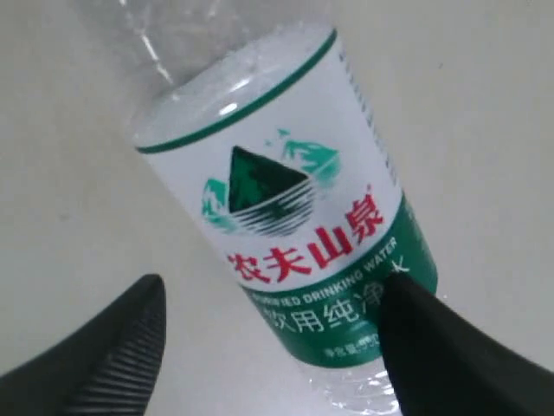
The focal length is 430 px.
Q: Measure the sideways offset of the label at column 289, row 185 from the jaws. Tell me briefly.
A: Maybe 4 millimetres right.
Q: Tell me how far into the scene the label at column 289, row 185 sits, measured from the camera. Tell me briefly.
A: The camera is 96 millimetres from the label at column 289, row 185.
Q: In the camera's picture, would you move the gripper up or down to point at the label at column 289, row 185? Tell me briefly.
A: Up, in the image.
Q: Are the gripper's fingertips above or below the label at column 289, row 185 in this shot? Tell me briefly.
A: In the shot, the gripper's fingertips are below the label at column 289, row 185.
